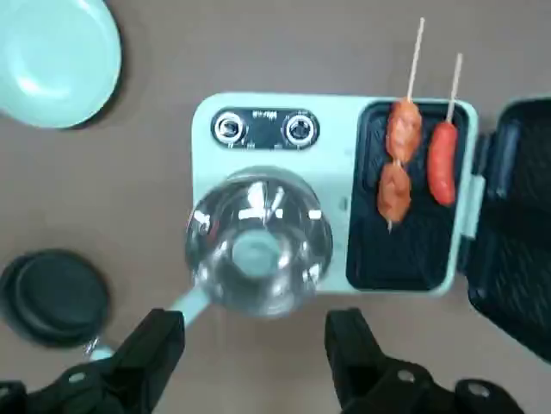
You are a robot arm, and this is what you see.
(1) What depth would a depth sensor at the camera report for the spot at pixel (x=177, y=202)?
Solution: 48.6 centimeters
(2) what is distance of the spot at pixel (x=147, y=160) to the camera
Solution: 47.4 centimeters
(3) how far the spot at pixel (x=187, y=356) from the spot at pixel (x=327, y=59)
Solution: 49.9 centimeters
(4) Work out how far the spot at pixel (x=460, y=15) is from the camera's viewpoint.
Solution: 42.7 centimeters
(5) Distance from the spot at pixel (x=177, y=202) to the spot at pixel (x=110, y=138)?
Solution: 12.9 centimeters
